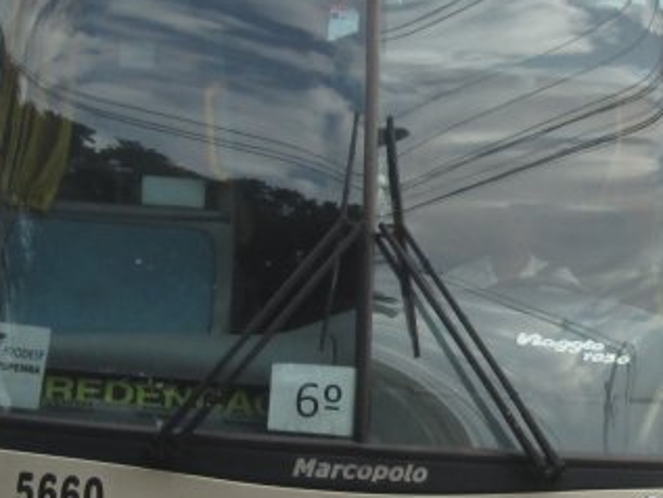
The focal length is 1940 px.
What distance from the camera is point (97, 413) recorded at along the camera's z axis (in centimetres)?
579

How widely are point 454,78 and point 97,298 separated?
1.35 m

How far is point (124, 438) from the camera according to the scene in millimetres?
5722

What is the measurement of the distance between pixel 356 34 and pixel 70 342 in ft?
4.35

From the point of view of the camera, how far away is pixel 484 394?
233 inches

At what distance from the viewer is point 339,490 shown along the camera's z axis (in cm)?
573

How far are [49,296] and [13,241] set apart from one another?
0.23 metres

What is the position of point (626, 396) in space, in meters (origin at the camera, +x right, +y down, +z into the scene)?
(0.94, 0.47, 6.14)

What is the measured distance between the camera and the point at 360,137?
19.9 feet

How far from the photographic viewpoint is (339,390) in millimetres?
5805

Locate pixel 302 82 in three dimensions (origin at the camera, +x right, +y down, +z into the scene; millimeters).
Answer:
(-92, -521, 6103)

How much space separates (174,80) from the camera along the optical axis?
612 cm

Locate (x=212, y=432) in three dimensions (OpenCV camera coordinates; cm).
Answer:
(-35, 54, 573)

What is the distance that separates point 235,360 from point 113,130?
0.86 meters

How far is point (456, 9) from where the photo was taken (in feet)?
20.8

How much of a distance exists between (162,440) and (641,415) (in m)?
1.56

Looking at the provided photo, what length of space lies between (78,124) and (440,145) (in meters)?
1.14

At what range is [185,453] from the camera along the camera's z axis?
570 cm
